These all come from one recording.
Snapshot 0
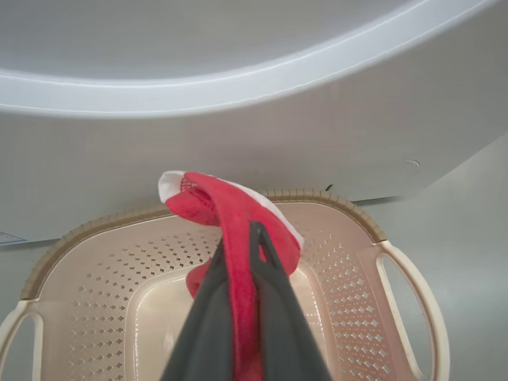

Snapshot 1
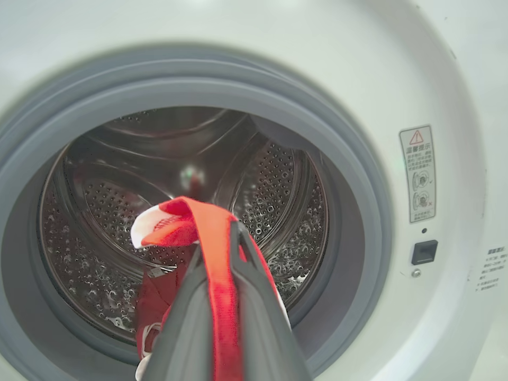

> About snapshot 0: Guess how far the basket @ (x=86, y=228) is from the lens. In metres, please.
I'd say 0.208 meters.
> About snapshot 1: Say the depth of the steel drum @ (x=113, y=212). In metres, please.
About 0.519 meters from the camera.
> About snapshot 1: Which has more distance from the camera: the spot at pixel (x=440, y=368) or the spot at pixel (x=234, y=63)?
Looks like the spot at pixel (x=440, y=368).
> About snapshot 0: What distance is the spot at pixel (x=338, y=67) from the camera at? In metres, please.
The depth is 0.161 meters.
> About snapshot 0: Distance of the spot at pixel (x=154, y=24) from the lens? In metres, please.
Depth: 0.130 meters.
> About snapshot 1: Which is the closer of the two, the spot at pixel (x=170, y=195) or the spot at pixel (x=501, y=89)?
The spot at pixel (x=501, y=89) is closest.
